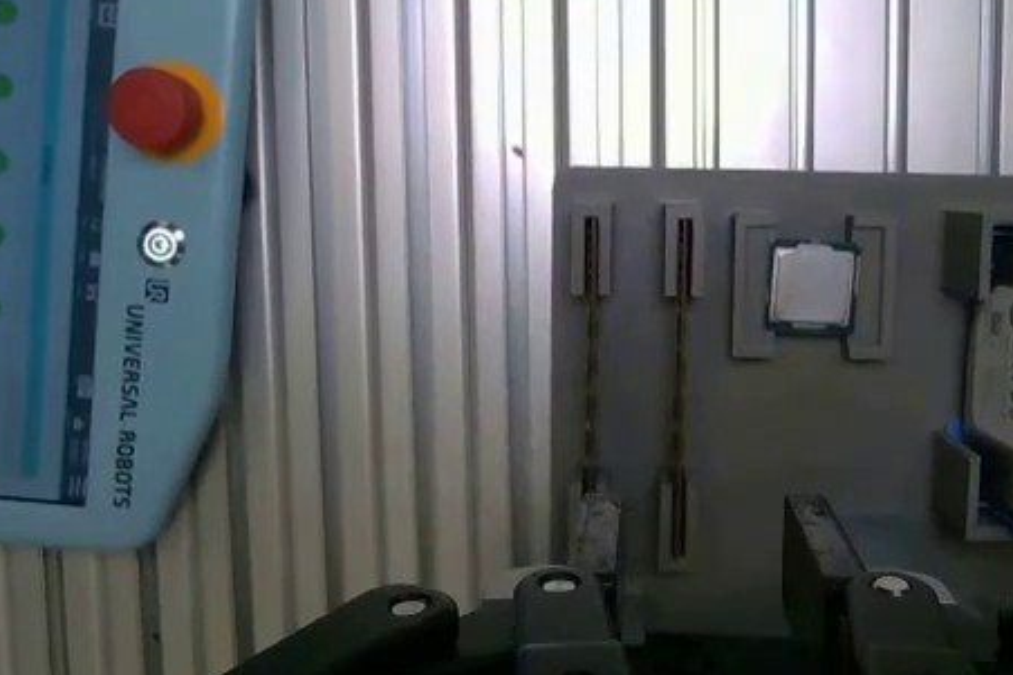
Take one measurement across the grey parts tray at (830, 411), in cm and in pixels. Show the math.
True size ≈ 16.9 cm
Opposite edges: (554, 394), (959, 400)
Size in the image = √((959 − 554)² + (400 − 394)²) = 405 px
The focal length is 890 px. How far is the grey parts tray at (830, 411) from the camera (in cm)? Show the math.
Depth = focal length × true size ÷ size in the image = 890 × 16.9 ÷ 405 = 37.1 cm
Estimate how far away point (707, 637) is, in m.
0.35
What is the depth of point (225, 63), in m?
0.33
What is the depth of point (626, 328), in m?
0.36
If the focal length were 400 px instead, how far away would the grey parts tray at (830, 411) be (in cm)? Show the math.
Depth = focal length × true size ÷ size in the image = 400 × 16.9 ÷ 405 = 16.7 cm
